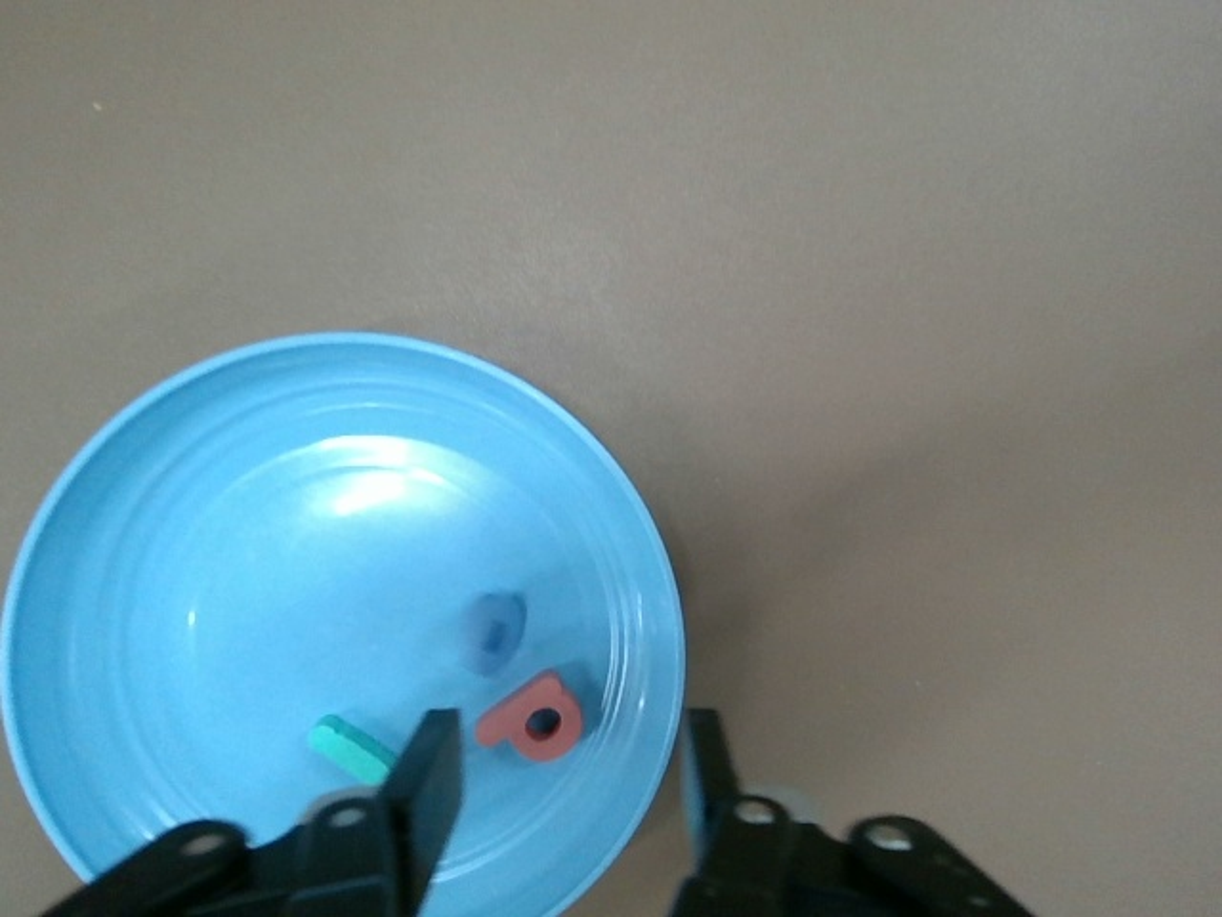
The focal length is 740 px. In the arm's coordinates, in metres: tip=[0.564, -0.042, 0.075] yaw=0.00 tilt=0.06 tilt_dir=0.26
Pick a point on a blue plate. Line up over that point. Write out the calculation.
Blue plate: pixel (270, 554)
Spot straight below the gripper: (571, 642)
Offset right in the picture ≈ -0.094 m
Offset up in the picture ≈ 0.031 m
Picture right, in the arm's axes = (cos(yaw), sin(yaw)) = (cos(0.00), sin(0.00)) = (1.000, 0.000)
Picture up, in the arm's axes = (-sin(yaw), cos(yaw)) = (0.000, 1.000)
Move = offset right * picture right + offset up * picture up = -0.094 * (1.000, 0.000) + 0.031 * (0.000, 1.000) = (-0.094, 0.031) m
Goal = tip + move = (0.564, -0.042) + (-0.094, 0.031) = (0.470, -0.011) m
Length of the move = sqrt((-0.094)^2 + 0.031^2) = 0.099 m
Lined up before the move (within 0.02 m)? 0.099 >= 0.02, so no
